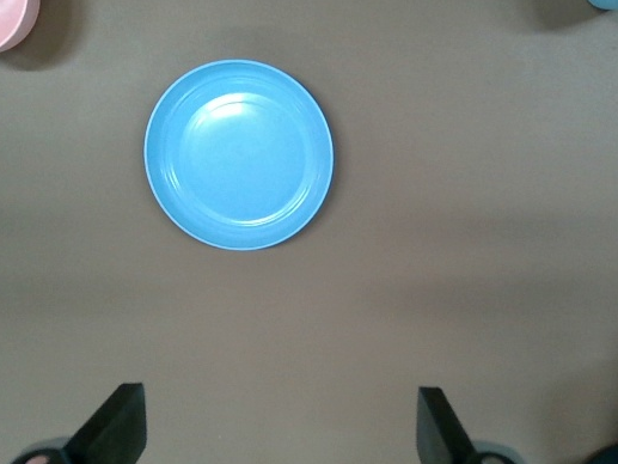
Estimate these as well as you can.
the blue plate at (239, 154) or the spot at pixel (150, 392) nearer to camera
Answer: The blue plate at (239, 154)
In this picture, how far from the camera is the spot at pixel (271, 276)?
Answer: 54.0 centimetres
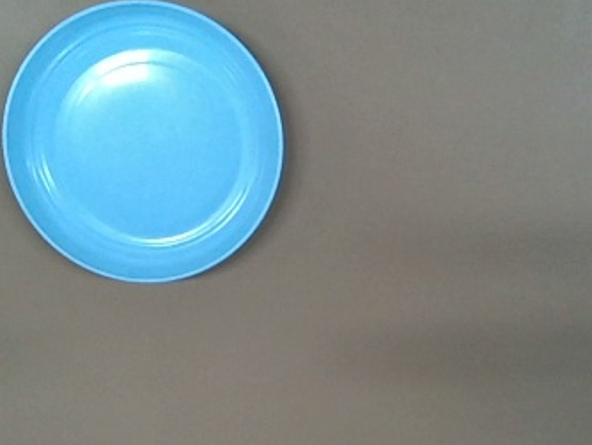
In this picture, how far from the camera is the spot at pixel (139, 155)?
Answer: 50.1 centimetres
